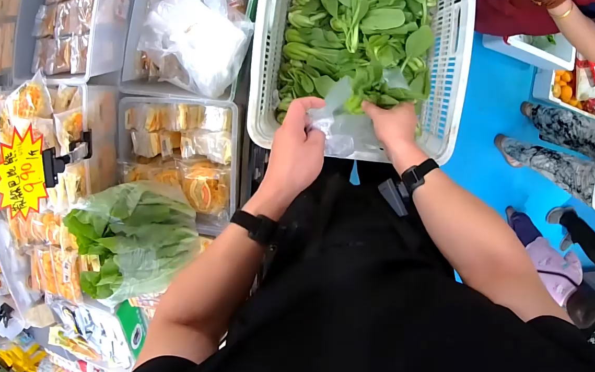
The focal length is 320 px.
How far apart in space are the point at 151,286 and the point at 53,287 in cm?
36.0

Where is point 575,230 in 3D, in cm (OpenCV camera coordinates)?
(181.1, 32.4, 150.3)

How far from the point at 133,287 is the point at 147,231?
0.140 m

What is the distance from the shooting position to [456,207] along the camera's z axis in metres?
0.420

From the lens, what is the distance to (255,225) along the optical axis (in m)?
0.426

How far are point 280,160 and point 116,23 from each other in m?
0.510

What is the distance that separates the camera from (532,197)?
1.533 m

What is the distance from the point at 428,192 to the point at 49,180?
620mm

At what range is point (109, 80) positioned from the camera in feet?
2.048

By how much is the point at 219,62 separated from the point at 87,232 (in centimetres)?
41.8

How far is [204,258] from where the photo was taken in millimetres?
411

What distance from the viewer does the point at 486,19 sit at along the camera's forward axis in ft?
2.483

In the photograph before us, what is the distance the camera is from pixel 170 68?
0.661m

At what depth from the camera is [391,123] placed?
53.4cm

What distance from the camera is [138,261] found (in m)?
0.569

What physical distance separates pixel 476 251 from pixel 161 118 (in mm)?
702

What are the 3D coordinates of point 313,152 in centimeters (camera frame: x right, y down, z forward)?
(2.2, -4.6, 43.5)

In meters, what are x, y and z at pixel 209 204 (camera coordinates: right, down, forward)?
(-0.202, 0.042, 0.717)
